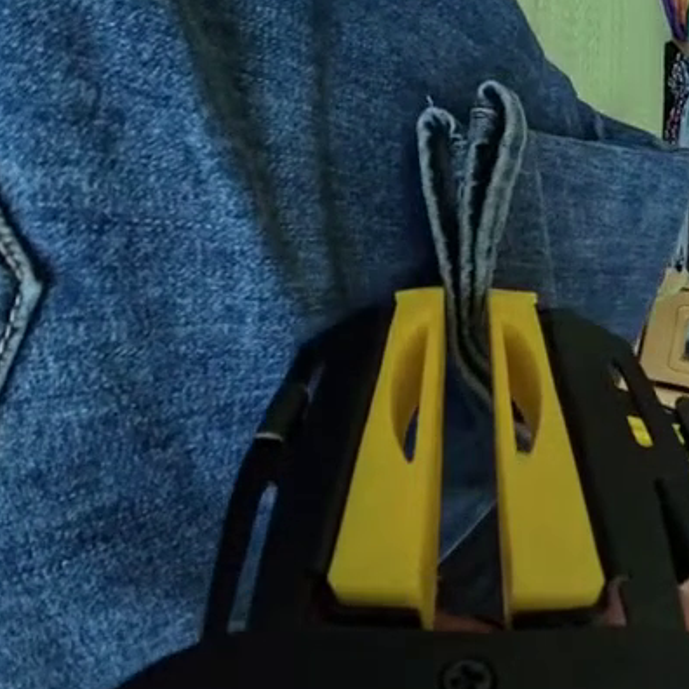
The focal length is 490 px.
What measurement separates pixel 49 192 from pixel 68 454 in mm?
76

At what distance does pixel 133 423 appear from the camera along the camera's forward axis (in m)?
0.158

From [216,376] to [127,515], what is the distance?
0.059m

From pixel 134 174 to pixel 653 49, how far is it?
3.563 feet

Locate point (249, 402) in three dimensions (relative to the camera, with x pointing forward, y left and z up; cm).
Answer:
(19.3, 3.8, -2.3)

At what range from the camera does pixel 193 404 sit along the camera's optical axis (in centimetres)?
17.7

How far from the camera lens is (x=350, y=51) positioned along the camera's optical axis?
209 millimetres

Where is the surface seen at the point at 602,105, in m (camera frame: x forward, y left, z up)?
(0.546, -0.336, 0.327)

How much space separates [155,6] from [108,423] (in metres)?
0.125

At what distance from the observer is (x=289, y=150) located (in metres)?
0.188

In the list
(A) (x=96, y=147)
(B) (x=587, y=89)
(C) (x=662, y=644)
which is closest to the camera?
(C) (x=662, y=644)

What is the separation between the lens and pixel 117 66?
12.2 centimetres

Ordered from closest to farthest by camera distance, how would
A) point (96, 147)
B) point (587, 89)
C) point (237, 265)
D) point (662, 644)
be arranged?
point (662, 644) < point (96, 147) < point (237, 265) < point (587, 89)

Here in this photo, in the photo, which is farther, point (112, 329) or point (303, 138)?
point (303, 138)

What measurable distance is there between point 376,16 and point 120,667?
309 mm

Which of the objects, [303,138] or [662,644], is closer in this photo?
[662,644]

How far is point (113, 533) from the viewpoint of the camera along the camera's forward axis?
154mm

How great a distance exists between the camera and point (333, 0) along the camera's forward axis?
0.197 meters

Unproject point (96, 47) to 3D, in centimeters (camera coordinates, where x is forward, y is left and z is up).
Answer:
(11.6, 7.5, 7.9)

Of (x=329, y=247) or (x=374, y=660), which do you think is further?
(x=329, y=247)

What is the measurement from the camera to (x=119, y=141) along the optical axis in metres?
0.132

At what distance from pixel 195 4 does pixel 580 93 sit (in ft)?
1.621

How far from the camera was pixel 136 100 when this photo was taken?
0.428 feet
